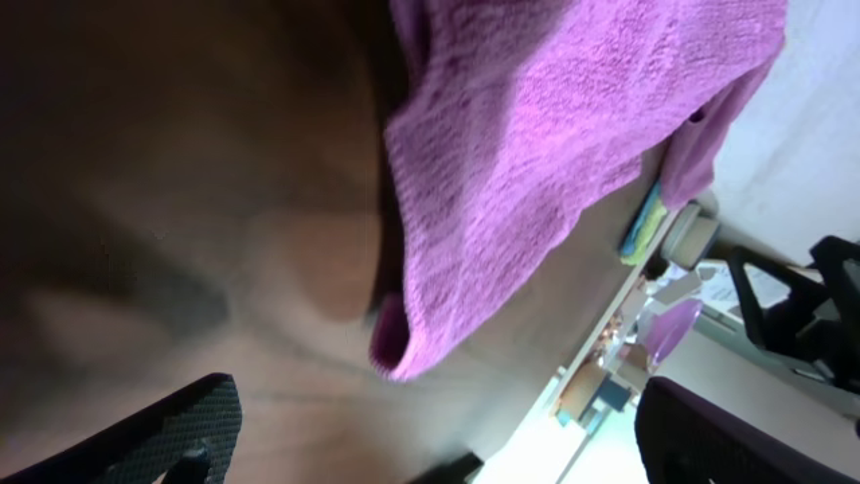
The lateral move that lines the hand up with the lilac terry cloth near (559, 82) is 0.04 m to the right.
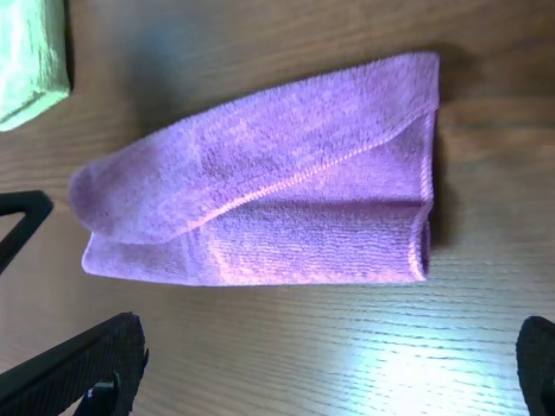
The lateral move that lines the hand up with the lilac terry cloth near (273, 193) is 0.03 m to the left.
